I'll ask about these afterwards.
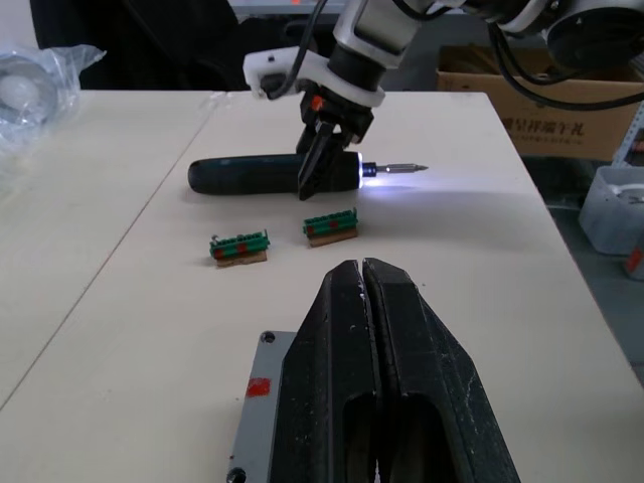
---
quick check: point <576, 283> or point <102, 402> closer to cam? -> point <102, 402>
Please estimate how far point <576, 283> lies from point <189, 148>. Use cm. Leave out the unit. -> 42.5
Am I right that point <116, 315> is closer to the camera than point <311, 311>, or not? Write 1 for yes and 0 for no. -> 0
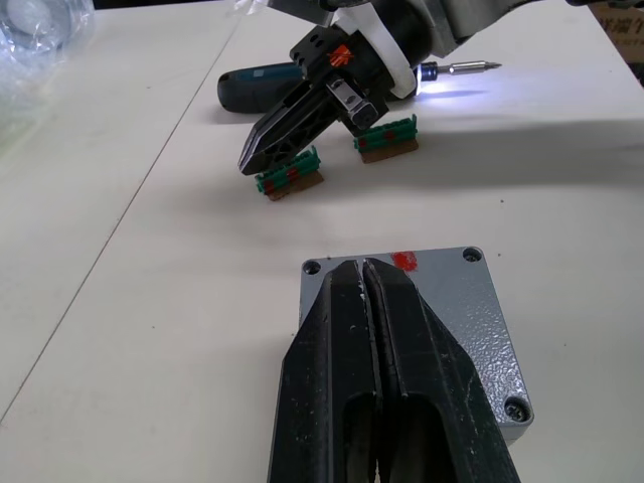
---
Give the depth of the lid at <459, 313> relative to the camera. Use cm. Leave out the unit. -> 14.8
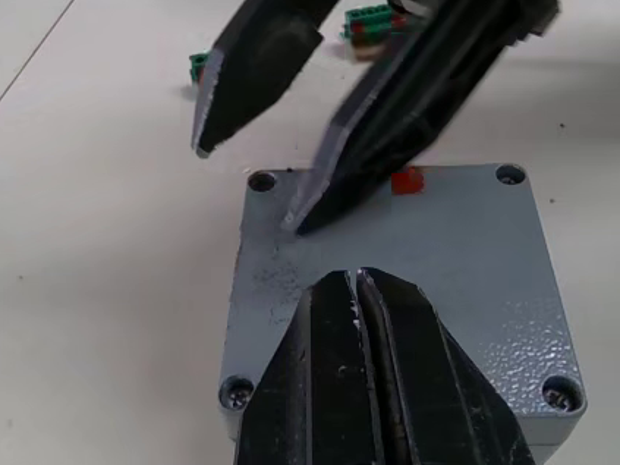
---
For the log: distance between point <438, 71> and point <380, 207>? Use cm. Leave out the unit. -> 3.6
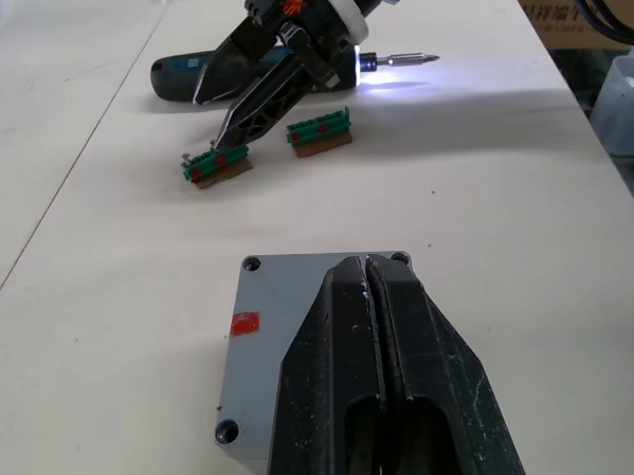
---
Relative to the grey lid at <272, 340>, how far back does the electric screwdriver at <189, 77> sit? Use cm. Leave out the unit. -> 18.0
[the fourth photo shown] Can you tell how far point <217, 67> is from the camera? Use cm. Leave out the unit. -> 30.9
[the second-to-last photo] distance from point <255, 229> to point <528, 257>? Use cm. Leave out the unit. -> 6.5
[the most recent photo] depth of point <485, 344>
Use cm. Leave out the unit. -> 20.5
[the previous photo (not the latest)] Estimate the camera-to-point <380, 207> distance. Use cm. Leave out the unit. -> 14.7
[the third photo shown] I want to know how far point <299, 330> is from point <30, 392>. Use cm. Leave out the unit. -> 15.1
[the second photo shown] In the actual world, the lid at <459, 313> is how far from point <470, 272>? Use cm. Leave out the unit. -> 2.1
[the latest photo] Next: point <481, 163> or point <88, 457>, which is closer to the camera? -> point <88, 457>
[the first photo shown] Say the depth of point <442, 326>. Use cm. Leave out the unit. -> 7.0
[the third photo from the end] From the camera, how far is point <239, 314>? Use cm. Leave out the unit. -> 22.7
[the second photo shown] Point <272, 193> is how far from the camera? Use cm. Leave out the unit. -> 28.4
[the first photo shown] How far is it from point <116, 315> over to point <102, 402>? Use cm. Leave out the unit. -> 7.1
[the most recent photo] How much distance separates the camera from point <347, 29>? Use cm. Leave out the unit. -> 25.3
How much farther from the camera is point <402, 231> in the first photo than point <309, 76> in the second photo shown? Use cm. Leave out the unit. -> 11.1
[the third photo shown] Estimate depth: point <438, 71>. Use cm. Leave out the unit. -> 13.9
